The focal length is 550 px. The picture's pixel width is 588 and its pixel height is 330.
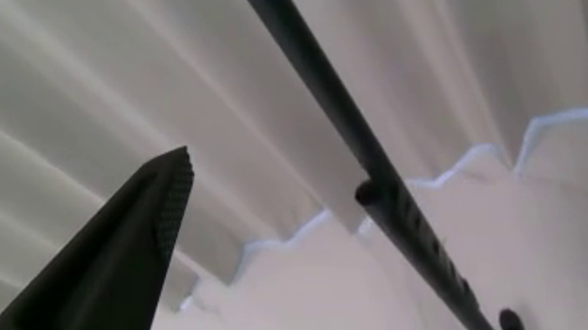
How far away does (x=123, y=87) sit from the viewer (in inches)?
41.65

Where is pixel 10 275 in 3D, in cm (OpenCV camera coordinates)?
(-65.1, 25.9, 133.0)

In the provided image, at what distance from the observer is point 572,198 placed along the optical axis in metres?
1.11

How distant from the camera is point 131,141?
116.3 centimetres

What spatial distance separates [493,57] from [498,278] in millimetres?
463

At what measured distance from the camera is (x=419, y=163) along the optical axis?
1.31m

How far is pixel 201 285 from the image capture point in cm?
153.1

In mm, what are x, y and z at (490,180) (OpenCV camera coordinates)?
(472, 36, 1251)

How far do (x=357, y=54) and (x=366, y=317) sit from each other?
22.89 inches

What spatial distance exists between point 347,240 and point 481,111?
466 millimetres

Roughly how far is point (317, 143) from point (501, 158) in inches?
17.44

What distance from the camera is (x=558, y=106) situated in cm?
122.4

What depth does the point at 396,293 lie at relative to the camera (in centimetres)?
120.4

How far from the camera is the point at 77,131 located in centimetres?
111.5

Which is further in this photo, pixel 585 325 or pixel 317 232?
pixel 317 232

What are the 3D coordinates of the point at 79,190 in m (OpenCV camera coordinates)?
(-0.431, 0.052, 1.159)

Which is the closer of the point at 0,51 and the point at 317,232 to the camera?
the point at 0,51

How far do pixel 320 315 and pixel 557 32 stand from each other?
0.82 metres

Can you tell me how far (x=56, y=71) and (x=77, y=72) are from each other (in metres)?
0.04

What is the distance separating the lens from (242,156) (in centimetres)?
124.0

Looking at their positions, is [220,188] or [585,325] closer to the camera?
[585,325]
